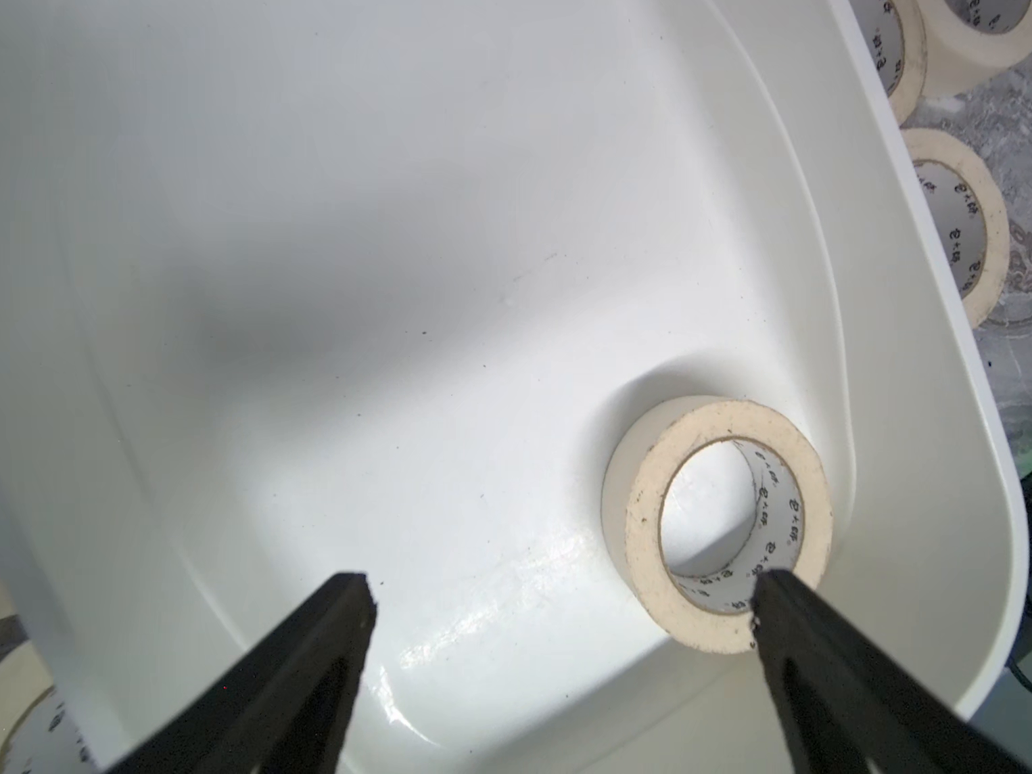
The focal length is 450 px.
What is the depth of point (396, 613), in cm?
22.1
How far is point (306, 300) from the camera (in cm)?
21.9
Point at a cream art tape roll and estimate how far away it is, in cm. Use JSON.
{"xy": [696, 609], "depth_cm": 21.6}
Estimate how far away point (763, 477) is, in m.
0.253
